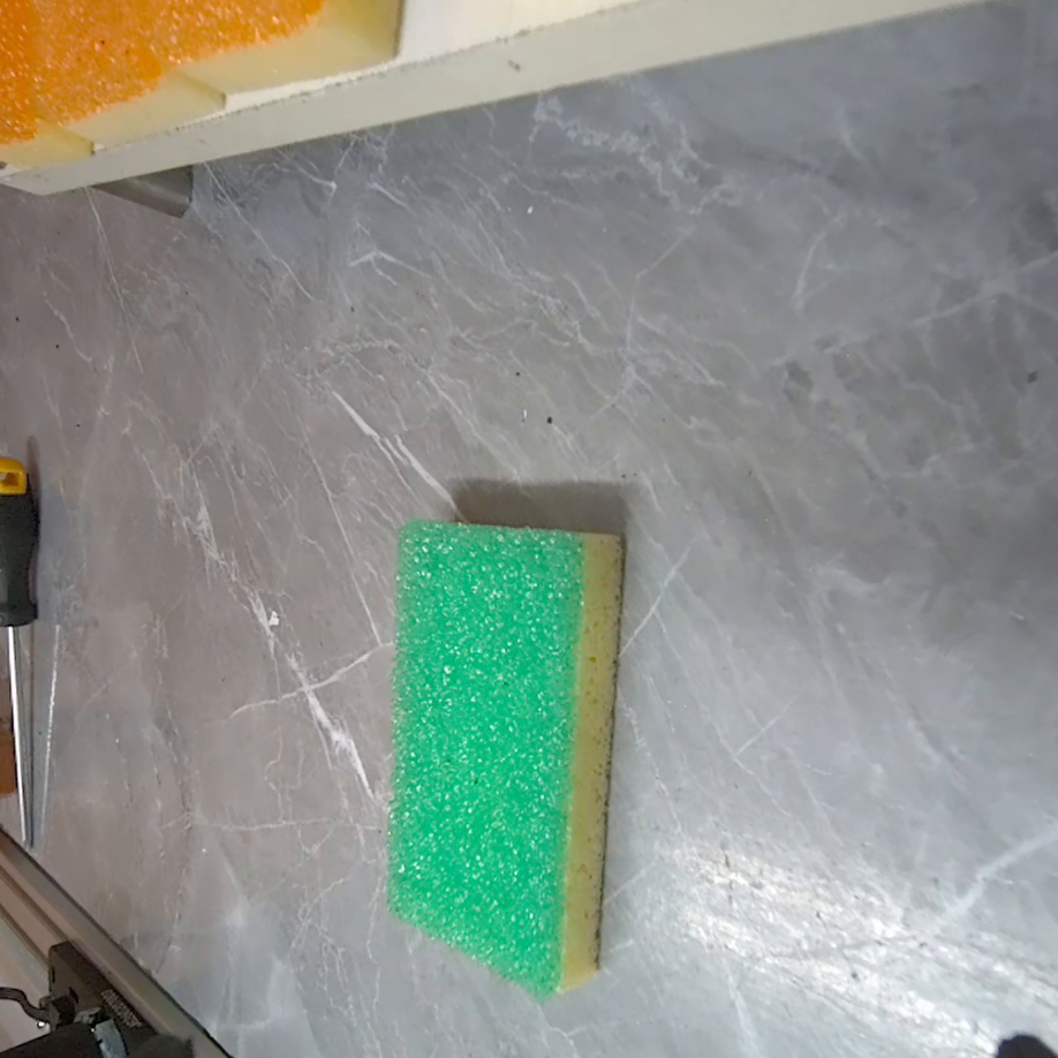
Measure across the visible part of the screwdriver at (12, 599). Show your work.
Physical size ≈ 24.5 cm
Edges: (4, 458), (27, 845)
Size in the image = sqrt((27 - 4)^2 + (845 - 458)^2) = 388 px
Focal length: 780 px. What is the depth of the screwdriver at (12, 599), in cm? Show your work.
Distance from the camera = focal length * physical size / size in the image = 780 * 24.5 / 388 = 49.3 cm
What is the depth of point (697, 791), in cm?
19.5
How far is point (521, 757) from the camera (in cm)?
20.5
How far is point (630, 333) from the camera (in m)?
0.20
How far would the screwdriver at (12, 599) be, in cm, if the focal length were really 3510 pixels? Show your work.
Distance from the camera = focal length * physical size / size in the image = 3510 * 24.5 / 388 = 221.6 cm
